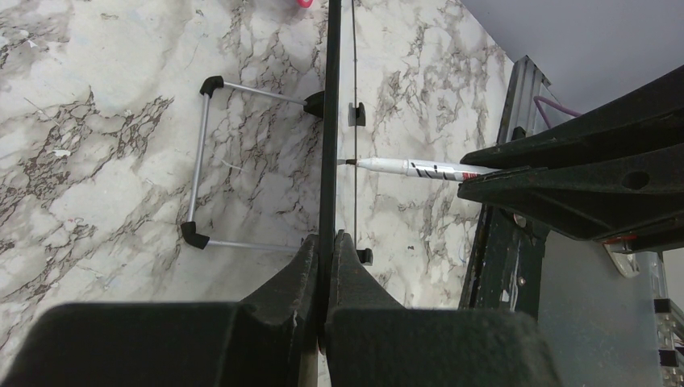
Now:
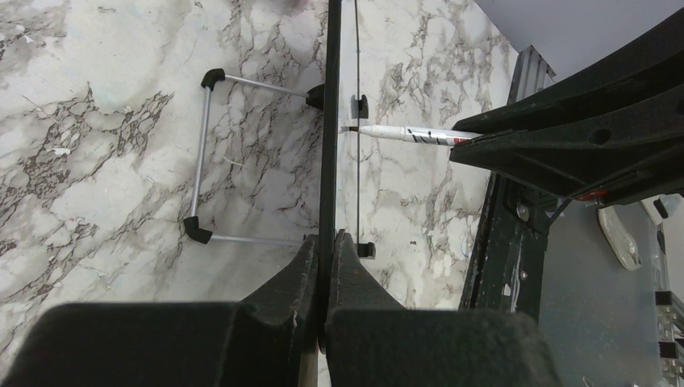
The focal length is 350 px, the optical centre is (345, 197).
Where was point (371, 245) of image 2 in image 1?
[368, 251]
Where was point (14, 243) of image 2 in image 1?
[12, 243]
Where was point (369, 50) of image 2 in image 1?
[367, 58]
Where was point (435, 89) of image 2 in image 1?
[432, 96]
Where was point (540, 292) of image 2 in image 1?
[539, 298]
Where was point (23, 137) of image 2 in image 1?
[24, 139]
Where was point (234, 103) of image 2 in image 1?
[233, 108]
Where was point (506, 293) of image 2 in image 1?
[505, 298]
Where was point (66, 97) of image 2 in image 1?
[68, 101]
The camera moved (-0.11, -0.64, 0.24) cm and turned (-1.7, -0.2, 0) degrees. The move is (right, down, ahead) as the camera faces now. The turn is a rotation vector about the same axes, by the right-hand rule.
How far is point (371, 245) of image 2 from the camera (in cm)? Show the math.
Match in image 1: (368, 251)
Lens distortion: small
With the camera's turn undone = (368, 251) rotated by (1.7, 0.2, 0) degrees = (369, 240)
Parallax in y = 240 - 245 = -5 px, too small to triangulate
Depth by eye ≈ 34.6 cm
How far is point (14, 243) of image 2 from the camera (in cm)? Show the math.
Match in image 1: (12, 243)
Lens distortion: small
With the camera's turn undone = (12, 243) rotated by (1.7, 0.2, 0) degrees = (15, 232)
Parallax in y = 232 - 243 = -11 px
Pixels from centre = 232 - 197 = 35 px
Depth = (focal length · move down - pixels from centre · move ahead) / parallax = (350 · (-0.64) - 35 · 0.24) / (-11) = (-224 - 8.4) / (-11) = -232.4 / (-11) = 21.1 cm
